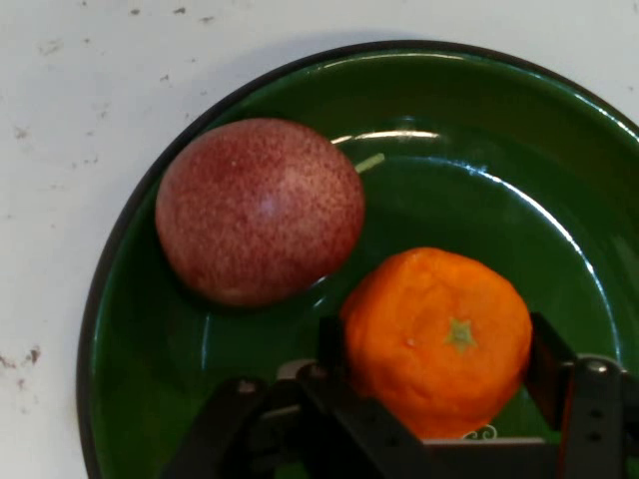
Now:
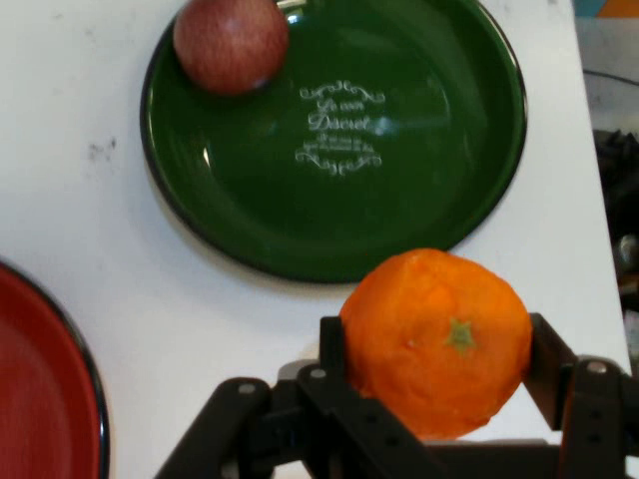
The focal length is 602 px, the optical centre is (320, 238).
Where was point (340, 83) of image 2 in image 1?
hidden
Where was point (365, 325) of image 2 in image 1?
moved
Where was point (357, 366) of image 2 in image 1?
moved
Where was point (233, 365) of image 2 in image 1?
out of view
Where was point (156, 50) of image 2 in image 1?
[127, 211]
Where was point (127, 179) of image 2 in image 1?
[49, 426]
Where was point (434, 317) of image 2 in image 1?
moved
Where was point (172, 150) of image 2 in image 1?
[132, 404]
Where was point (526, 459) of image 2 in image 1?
on the gripper
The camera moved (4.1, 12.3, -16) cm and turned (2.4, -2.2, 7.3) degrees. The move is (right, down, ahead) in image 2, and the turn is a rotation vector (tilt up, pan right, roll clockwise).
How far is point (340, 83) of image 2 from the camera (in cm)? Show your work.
Match in image 1: hidden, so can't triangulate
Estimated depth ≈ 39.3 cm
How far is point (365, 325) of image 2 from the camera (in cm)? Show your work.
Match in image 1: it moved, so can't triangulate
Estimated depth ≈ 16.5 cm
